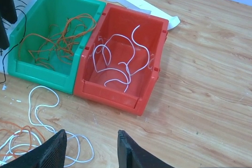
Query: How far left/right must the TCP travel to sit in line with the red bin at (114, 98)?
A: right by 2.8 cm B: left by 2.8 cm
Result: A
Query: Looking down the gripper's axis, how far ahead of the tips is the red bin at (114, 98)?
A: 6.6 cm B: 30.4 cm C: 14.1 cm D: 3.1 cm
Result: C
